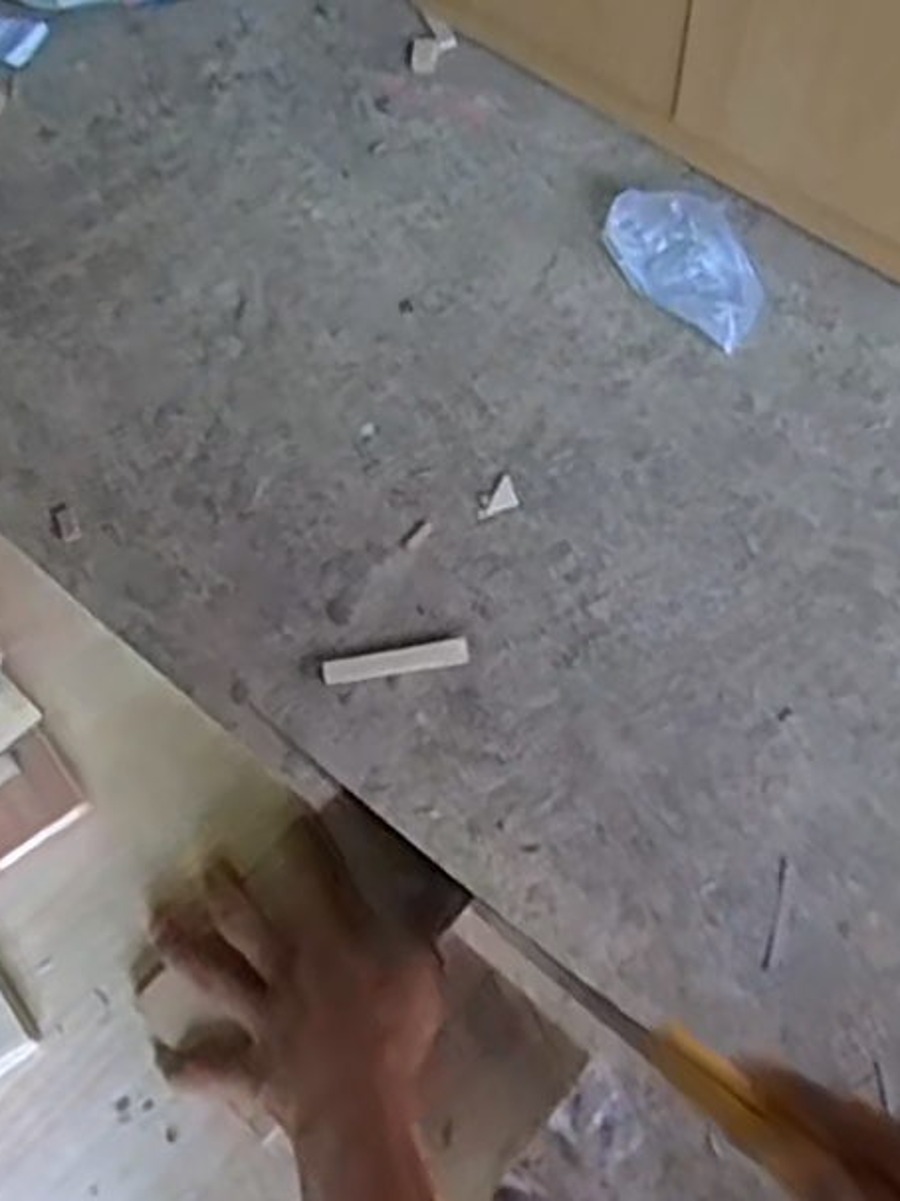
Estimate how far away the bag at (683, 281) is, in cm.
174.3
